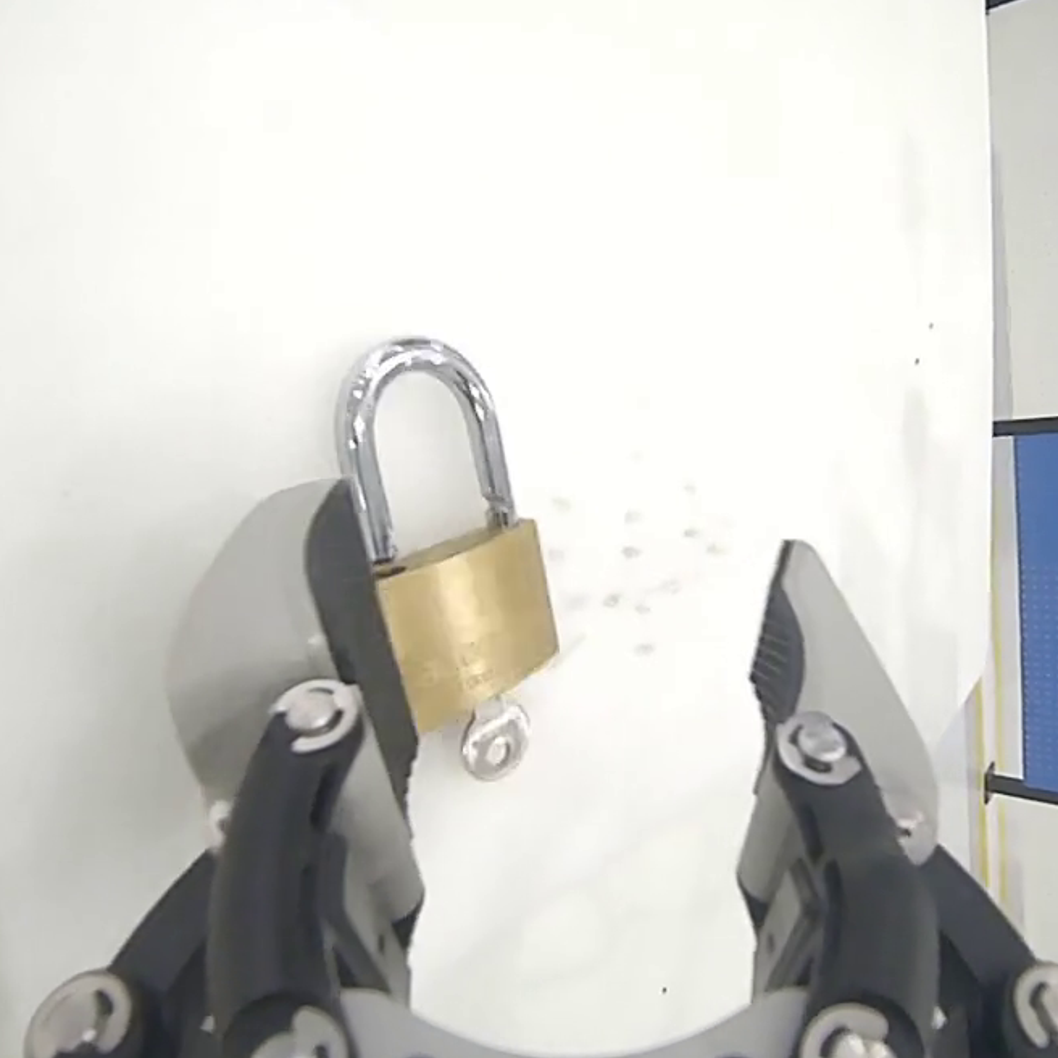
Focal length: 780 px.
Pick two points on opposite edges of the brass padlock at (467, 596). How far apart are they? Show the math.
Actual span: about 9.7 cm
Edge pixels: (393, 341), (516, 765)
Span in the image = sqrt((516 - 393)^2 + (765 - 341)^2) = 441 px
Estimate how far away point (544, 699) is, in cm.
19.5
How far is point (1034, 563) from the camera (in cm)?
279.3
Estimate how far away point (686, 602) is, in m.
0.244
